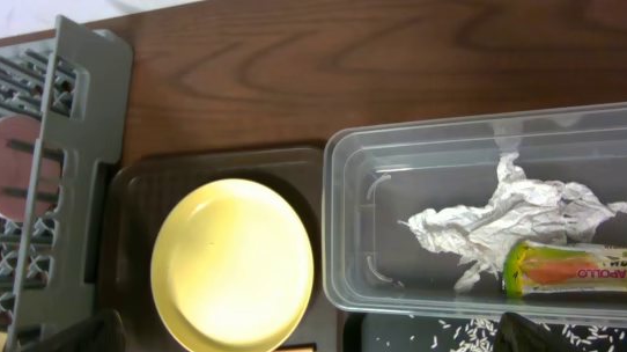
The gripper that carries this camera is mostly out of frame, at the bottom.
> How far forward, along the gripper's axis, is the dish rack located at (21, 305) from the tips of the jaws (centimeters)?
Around 21.6 cm to go.
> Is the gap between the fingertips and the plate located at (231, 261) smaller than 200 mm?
No
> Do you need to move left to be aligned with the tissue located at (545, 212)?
No
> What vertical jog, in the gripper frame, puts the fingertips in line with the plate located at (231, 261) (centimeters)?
The up/down move of the end effector in its own frame that lines it up with the plate located at (231, 261) is 14.9 cm down.
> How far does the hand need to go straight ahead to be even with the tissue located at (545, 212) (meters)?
0.197 m along the approach axis.
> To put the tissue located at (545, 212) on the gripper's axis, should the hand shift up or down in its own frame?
To aim directly at the tissue located at (545, 212), the end effector must shift, in its own frame, down.
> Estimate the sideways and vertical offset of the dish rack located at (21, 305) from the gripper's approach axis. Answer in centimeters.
Aligning the claw with the dish rack located at (21, 305) in the tool frame takes 27.8 cm left and 16.7 cm down.
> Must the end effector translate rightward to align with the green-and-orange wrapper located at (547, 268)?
Yes
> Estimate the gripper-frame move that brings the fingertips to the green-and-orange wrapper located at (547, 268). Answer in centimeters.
Move 18.6 cm right, 9.1 cm down and 17.1 cm forward.
